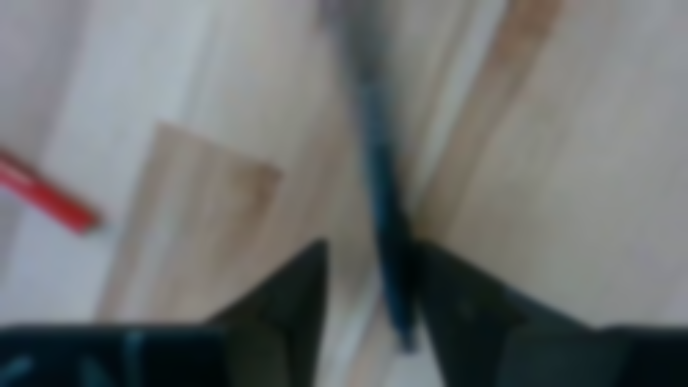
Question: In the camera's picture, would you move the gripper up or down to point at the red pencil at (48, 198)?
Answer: up

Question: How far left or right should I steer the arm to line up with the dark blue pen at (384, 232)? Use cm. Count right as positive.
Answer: 0.1

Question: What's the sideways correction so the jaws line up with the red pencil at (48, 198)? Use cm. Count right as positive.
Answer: -10.5

